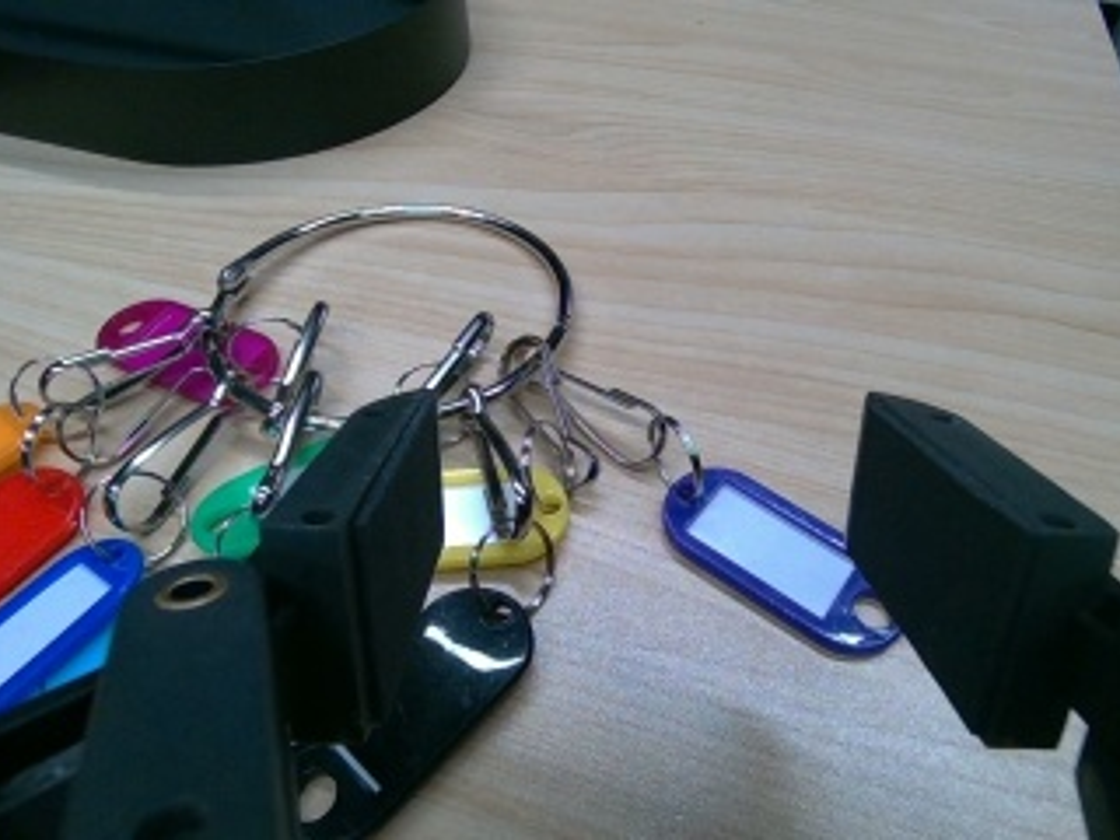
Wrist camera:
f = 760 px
**Tell me the distance between the camera and the blue key tag at pixel (740,533). Measure in inches. Format: JSON**
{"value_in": 5.6}

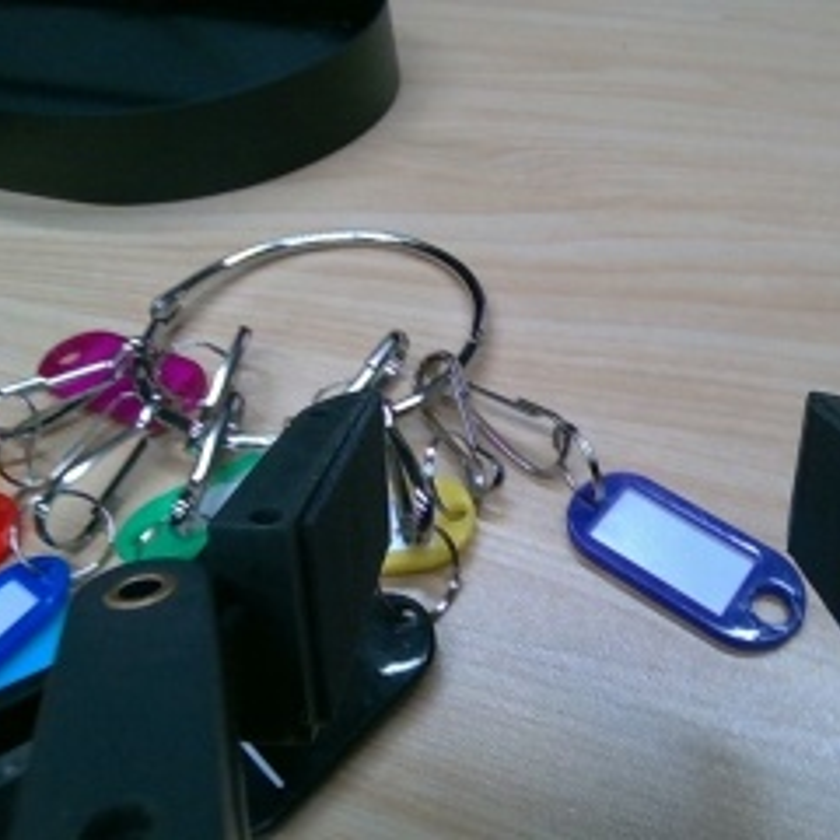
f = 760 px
**Tell me the distance between the camera and the blue key tag at pixel (694,565). Measure in inches. Format: JSON**
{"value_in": 5.5}

